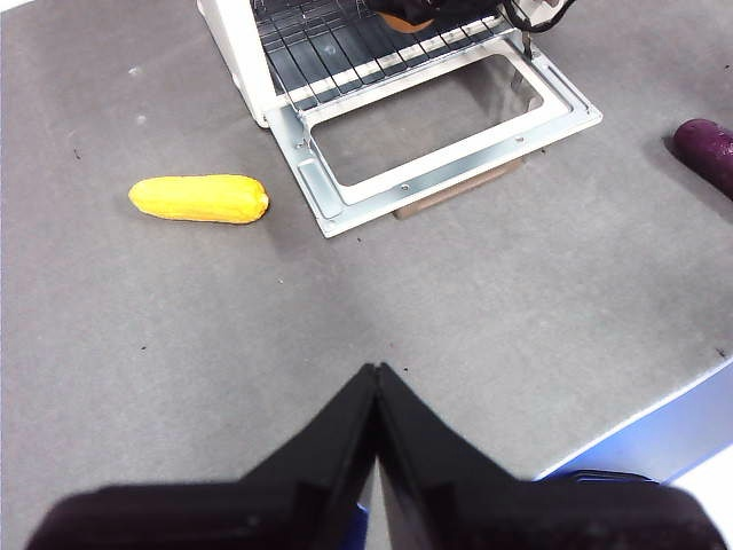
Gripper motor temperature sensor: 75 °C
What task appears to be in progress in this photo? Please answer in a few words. Apparently handling food items around a toaster oven
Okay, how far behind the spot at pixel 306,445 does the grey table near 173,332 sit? About 39 centimetres
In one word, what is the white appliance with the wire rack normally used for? Cooking
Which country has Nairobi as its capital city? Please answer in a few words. Kenya
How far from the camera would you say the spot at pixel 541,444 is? About 42 centimetres
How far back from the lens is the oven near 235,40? About 43 centimetres
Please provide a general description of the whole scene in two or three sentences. A white toaster oven with its door lowered stands on a grey surface, and an orange-brown object is partly visible at its rack. A yellow item resembling an ear of corn lies to the left, and a dark purple object is partly visible at the right edge. The dark fingers of a gripper extend into view from the bottom.
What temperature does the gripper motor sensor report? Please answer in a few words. 75 °C
